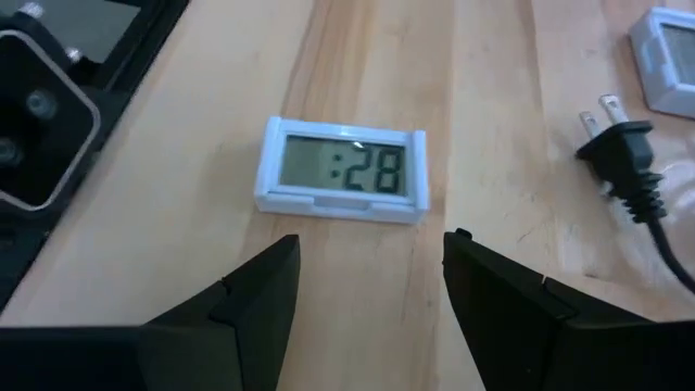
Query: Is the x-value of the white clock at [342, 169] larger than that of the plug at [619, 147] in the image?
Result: No
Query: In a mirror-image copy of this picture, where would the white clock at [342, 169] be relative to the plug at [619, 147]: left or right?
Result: Right
